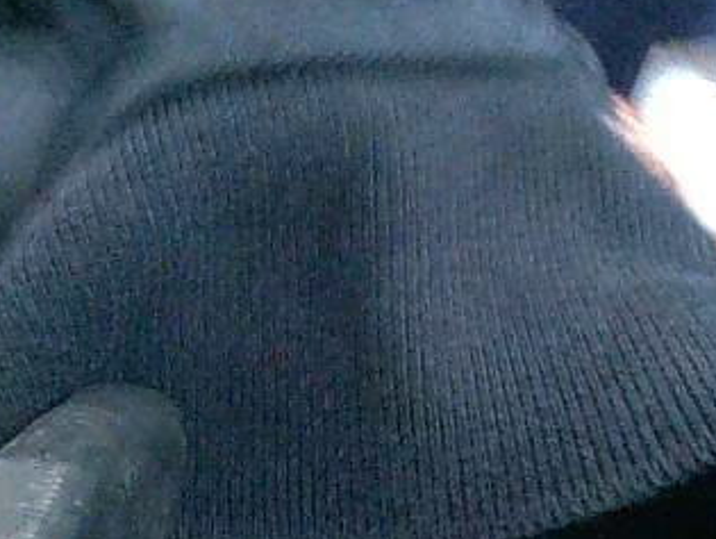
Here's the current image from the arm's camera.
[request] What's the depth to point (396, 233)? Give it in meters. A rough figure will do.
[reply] Point (396, 233) sits about 0.12 m away.
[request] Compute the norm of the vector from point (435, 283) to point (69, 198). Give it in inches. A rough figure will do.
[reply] Straight line: 2 in.
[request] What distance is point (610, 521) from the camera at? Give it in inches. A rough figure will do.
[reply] Maybe 4 in.
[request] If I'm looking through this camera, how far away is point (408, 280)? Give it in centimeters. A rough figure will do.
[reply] About 11 cm.
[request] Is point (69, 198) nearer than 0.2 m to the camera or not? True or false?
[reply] true
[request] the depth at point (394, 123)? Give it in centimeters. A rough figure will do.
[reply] I'd say 12 cm.
